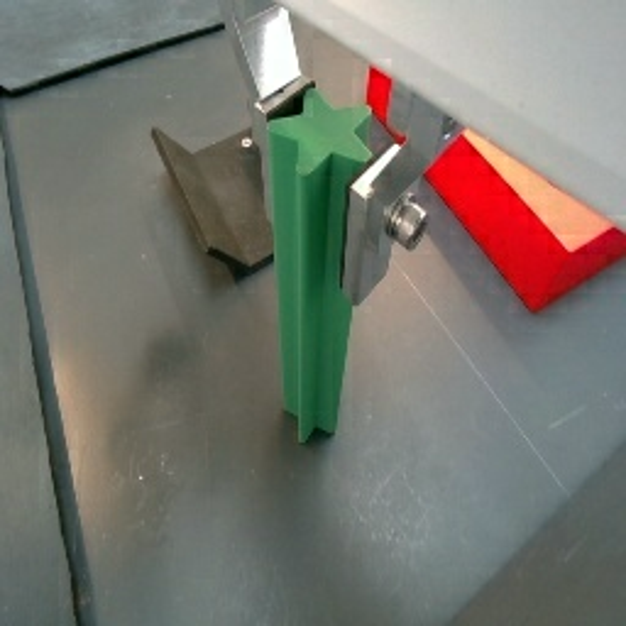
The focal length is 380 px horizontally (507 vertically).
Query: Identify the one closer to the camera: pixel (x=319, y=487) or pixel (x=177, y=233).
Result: Pixel (x=319, y=487).
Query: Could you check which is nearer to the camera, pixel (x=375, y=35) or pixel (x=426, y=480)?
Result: Pixel (x=375, y=35).
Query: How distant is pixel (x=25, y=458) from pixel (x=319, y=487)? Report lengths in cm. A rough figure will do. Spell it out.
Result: Sixteen centimetres.
